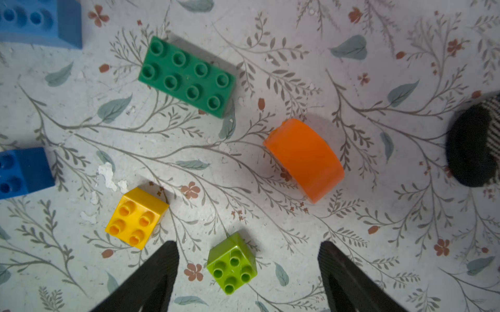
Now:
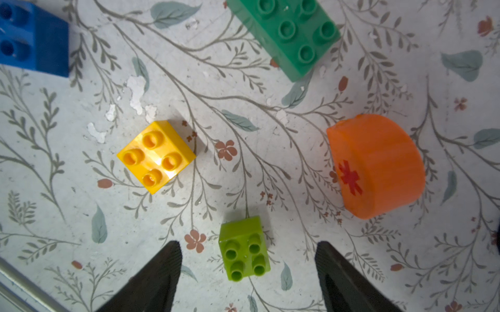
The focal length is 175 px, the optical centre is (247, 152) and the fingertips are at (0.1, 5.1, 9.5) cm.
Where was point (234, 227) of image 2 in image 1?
[218, 249]
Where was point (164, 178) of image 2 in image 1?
[146, 234]
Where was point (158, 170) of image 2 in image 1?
[139, 229]
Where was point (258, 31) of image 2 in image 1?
[176, 98]
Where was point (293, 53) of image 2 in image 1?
[205, 106]
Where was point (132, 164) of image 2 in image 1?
[118, 233]
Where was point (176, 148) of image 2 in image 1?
[146, 208]
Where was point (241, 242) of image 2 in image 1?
[225, 260]
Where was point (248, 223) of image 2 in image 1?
[228, 242]
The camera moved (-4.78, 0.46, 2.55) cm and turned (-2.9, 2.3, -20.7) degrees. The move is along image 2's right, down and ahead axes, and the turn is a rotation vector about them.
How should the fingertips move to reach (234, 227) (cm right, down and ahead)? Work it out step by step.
Same point in image 1: (218, 249)
Lens distortion: small
Corrected for the turn = (218, 249) rotated by (2.9, -2.3, 20.7) degrees = (181, 222)
Disparity in x = 181 − 234 = -53 px
Pixels from centre = 181 − 247 = -66 px
Depth = (focal length × move right − pixels from centre × move ahead) / disparity = (175 × (-4.78) − (-66) × 2.55) / (-53) = (-836.5 − (-168.3)) / (-53) = -668.2 / (-53) = 12.6 cm
Right of the camera ≈ -1.0 cm
Down from the camera ≈ 5.0 cm
Offset = (right, down, depth) − fingertips = (-1.0, 5.0, 12.6) − (0.1, 5.1, 9.5) = (-1.1, -0.1, 3.1) cm
Would the fingertips close on that exact spot? no
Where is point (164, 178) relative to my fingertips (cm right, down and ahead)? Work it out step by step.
Same point in image 1: (146, 234)
Lens distortion: small
Corrected for the turn = (146, 234) rotated by (2.9, -2.3, 20.7) degrees = (117, 183)
Disparity in x = 117 − 164 = -47 px
Pixels from centre = 117 − 247 = -130 px
Depth = (focal length × move right − pixels from centre × move ahead) / disparity = (175 × (-4.78) − (-130) × 2.55) / (-47) = (-836.5 − (-331.5)) / (-47) = -505 / (-47) = 10.7 cm
Right of the camera = (x − centre x) × depth / focal length = (164 − 247) × 10.7 / 175 = -5.1 cm
Down from the camera = (y − centre y) × depth / focal length = (178 − 152) × 10.7 / 175 = 1.6 cm
Offset = (right, down, depth) − fingertips = (-5.1, 1.6, 10.7) − (0.1, 5.1, 9.5) = (-5.2, -3.5, 1.2) cm
Would the fingertips close on that exact spot? no
